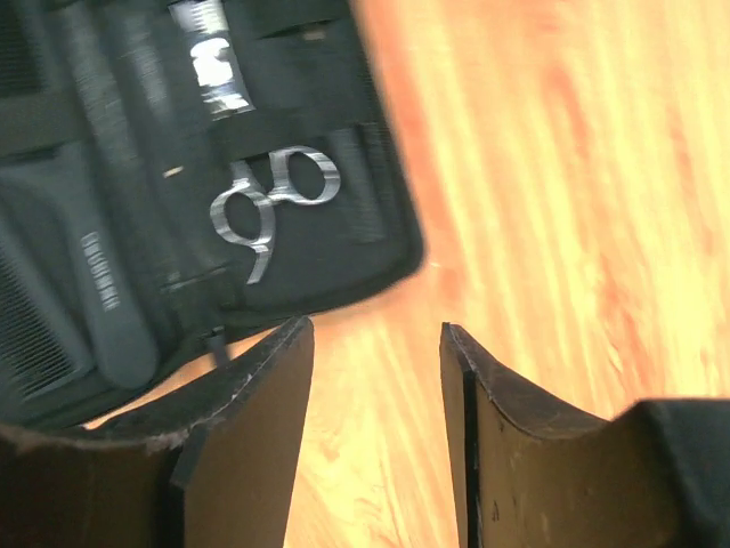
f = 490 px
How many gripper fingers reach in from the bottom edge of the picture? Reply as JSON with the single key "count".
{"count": 2}
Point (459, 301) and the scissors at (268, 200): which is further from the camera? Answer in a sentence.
Ranking point (459, 301) and the scissors at (268, 200) by depth, the farther comes out as point (459, 301).
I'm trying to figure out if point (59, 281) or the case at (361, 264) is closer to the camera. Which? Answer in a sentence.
Between point (59, 281) and the case at (361, 264), the one that comes first in depth is point (59, 281).
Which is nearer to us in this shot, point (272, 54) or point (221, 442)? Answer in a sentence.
Of point (272, 54) and point (221, 442), the shallower in depth is point (221, 442).
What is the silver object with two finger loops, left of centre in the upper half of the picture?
A pair of scissors
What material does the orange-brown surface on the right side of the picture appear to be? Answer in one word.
Wood
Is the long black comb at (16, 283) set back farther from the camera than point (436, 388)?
No.
